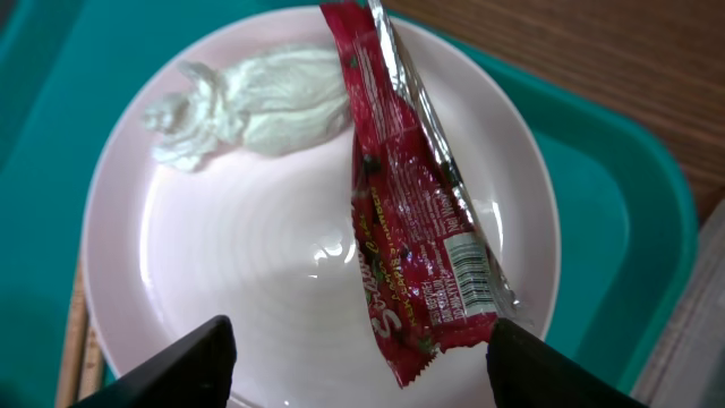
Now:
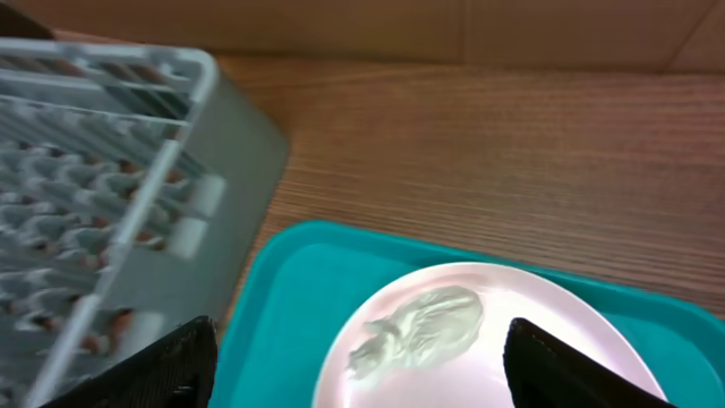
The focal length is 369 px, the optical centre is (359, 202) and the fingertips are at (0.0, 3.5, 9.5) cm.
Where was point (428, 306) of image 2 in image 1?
[276, 55]
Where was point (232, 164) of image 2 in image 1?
out of view
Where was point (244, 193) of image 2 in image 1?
out of view
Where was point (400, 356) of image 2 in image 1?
[218, 121]
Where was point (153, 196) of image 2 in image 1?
out of view
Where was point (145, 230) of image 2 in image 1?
out of view
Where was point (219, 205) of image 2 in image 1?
out of view
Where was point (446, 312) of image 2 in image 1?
[299, 64]
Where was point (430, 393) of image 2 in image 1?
[271, 189]
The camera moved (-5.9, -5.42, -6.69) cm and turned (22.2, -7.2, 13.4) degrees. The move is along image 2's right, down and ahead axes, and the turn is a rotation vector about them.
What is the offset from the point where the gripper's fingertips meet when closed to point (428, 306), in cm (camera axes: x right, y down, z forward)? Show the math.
Match in image 1: (276, 55)
Lens distortion: small
Without the rotation = (276, 55) rotated by (-22.2, 7.2, -13.4) degrees = (314, 221)
Shift in x = 314 − 428 = -114 px
Pixels from centre = 314 − 359 = -45 px
Depth = (focal length × move right − pixels from centre × move ahead) ÷ shift = (369 × (-5.9) − (-45) × (-6.69)) ÷ (-114) = (-2177.1 − 301.05) ÷ (-114) = -2478.15 ÷ (-114) = 21.7 cm
Right of the camera = (x − centre x) × depth ÷ focal length = (428 − 359) × 21.7 ÷ 369 = 4.1 cm
Down from the camera = (y − centre y) × depth ÷ focal length = (306 − 202) × 21.7 ÷ 369 = 6.1 cm
Offset = (right, down, depth) − fingertips = (4.1, 6.1, 21.7) − (0.0, 3.5, 9.5) = (4.1, 2.6, 12.2) cm
If I closed now, would that point be between the fingertips? no
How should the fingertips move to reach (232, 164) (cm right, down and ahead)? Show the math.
Match in image 1: out of view, so can't triangulate
Estimated depth ≈ 26.5 cm
Right of the camera = (x − centre x) × depth ÷ focal length = (232 − 359) × 26.5 ÷ 369 = -9.1 cm
Down from the camera = (y − centre y) × depth ÷ focal length = (164 − 202) × 26.5 ÷ 369 = -2.7 cm
Offset = (right, down, depth) − fingertips = (-9.1, -2.7, 26.5) − (0.0, 3.5, 9.5) = (-9.1, -6.2, 17.0) cm
If I closed now, would that point be between the fingertips? no
